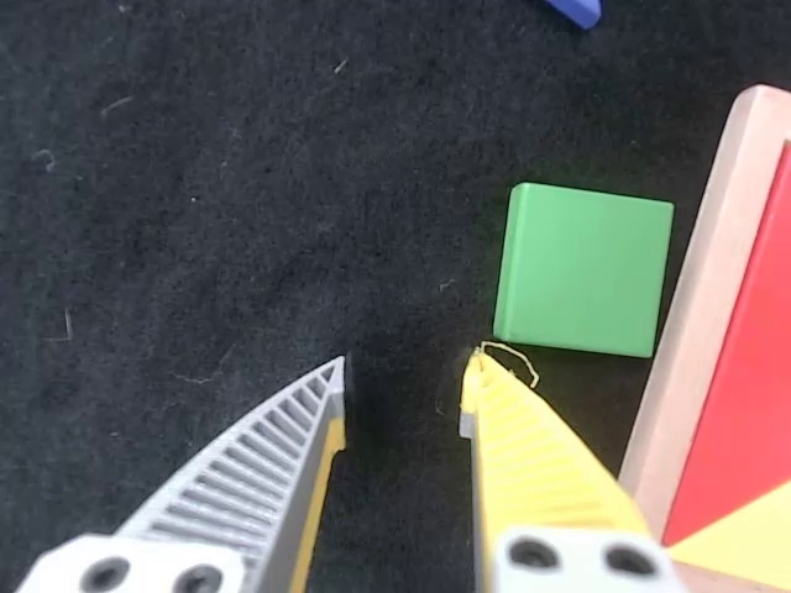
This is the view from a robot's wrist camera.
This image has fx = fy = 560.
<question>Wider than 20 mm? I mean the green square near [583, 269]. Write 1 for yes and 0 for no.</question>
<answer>1</answer>
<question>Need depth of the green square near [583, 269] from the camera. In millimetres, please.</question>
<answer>122</answer>
